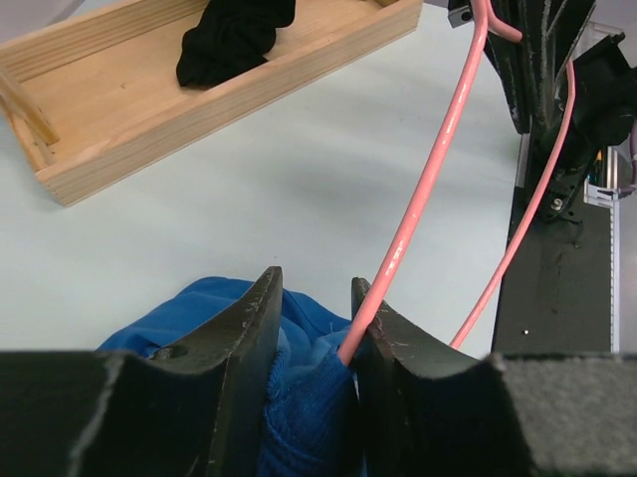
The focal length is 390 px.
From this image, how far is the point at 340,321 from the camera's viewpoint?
1.291ft

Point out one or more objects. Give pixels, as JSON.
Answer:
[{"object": "pink wire hanger", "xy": [439, 150]}]

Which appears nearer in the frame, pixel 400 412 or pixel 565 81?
pixel 400 412

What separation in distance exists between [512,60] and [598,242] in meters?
0.382

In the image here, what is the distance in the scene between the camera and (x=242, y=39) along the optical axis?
0.510 metres

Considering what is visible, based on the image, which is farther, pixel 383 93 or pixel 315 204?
pixel 383 93

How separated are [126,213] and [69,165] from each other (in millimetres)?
76

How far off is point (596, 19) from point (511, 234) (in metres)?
0.453

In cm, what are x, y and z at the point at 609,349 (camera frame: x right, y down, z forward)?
(30.1, 11.3, 40.2)

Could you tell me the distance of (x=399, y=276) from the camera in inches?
17.06

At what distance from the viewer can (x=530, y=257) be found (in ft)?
1.460

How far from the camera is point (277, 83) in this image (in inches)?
20.42

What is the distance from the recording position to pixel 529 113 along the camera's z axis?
0.179 metres

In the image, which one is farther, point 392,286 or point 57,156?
point 57,156

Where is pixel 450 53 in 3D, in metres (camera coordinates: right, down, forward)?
(0.198, -0.291, 0.596)

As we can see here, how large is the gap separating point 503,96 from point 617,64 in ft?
0.613

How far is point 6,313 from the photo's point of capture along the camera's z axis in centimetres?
39.9

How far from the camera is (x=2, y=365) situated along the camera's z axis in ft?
0.111
